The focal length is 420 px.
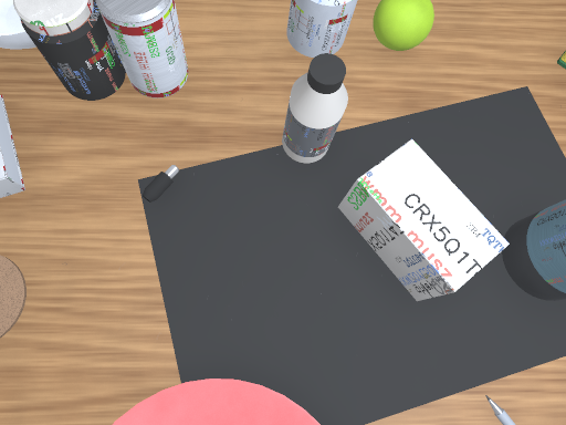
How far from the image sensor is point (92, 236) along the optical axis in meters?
0.408

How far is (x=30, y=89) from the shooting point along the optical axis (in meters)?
0.450

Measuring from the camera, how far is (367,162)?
1.508ft

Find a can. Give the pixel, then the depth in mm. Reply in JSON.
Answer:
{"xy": [144, 27], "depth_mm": 355}

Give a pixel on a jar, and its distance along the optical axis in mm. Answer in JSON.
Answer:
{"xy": [70, 32], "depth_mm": 359}

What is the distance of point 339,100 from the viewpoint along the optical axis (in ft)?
1.185

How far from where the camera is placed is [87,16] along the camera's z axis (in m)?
0.360

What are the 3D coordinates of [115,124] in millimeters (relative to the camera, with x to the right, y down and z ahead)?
(-182, -95, 446)

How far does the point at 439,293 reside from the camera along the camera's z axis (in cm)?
36.8

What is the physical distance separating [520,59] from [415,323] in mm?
351

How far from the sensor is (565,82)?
51.5 cm

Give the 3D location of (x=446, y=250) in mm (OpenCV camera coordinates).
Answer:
(135, 32, 353)

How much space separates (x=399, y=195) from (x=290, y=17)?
24.2 centimetres

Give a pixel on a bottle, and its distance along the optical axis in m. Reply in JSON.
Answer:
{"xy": [315, 109], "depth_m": 0.360}

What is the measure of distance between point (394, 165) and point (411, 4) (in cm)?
20.1

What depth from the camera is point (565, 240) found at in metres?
0.356
